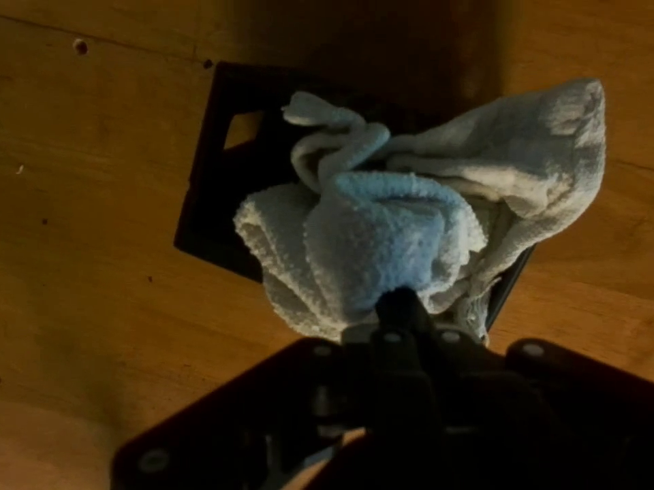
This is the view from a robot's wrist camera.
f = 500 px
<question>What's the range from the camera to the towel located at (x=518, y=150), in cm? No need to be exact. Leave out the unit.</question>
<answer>18</answer>
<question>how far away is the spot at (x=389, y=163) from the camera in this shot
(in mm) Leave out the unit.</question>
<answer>186</answer>
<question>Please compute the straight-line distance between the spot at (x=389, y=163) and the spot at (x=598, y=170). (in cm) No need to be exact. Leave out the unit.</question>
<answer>7</answer>
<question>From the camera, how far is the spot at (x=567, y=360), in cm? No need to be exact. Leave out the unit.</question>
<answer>12</answer>
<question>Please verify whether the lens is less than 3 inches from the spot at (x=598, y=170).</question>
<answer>no</answer>
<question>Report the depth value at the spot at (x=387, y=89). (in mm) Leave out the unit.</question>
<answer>305</answer>
